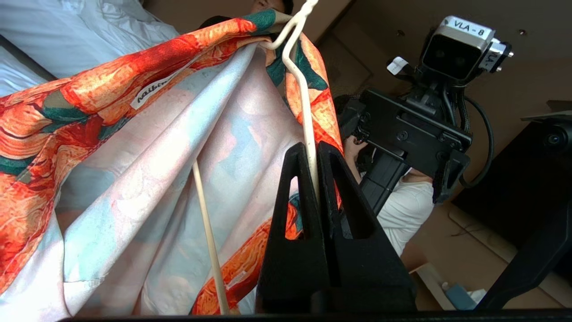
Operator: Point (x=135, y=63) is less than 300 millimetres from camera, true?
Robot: yes
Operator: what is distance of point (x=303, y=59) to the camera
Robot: around 17.0 centimetres
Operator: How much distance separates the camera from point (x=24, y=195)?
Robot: around 14.2 centimetres
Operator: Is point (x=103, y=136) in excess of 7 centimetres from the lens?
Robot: yes
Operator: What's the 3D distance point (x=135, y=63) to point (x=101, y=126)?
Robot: around 4.1 centimetres
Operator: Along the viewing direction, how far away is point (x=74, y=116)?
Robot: around 13.8 centimetres
